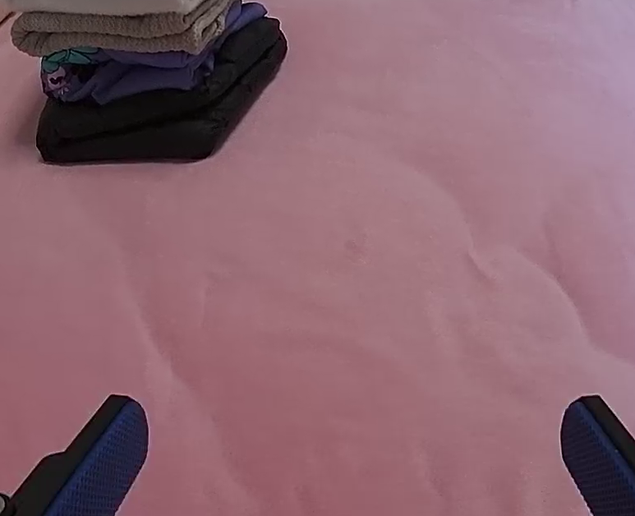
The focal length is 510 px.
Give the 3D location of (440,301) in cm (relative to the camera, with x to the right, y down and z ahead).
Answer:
(11.3, 4.1, 45.5)

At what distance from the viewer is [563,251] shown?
48.3 cm

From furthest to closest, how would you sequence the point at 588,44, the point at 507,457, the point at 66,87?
1. the point at 588,44
2. the point at 66,87
3. the point at 507,457

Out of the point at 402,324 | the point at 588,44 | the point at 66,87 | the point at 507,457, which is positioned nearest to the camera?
the point at 507,457

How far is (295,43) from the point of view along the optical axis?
2.429 ft

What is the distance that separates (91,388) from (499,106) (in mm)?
598

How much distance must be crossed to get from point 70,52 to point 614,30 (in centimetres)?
92.1

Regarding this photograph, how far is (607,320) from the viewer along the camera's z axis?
43.8 cm

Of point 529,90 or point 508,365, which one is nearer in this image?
point 508,365

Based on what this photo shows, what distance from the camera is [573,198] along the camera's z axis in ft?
1.72

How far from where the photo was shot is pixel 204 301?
0.47 meters

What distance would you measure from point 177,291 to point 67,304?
126mm

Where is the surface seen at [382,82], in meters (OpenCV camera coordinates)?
(0.088, -0.244, 0.670)

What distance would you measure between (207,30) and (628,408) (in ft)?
1.95

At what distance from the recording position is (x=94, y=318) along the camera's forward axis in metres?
0.47

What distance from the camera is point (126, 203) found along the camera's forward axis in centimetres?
55.8

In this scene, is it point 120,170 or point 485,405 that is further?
point 120,170

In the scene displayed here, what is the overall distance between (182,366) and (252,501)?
0.14m

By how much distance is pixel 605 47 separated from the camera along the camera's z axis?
2.399 ft

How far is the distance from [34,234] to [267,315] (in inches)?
12.50

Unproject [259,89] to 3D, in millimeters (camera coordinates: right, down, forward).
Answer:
(-80, -229, 656)

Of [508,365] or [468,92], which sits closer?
[508,365]

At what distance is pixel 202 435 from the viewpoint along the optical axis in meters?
0.40
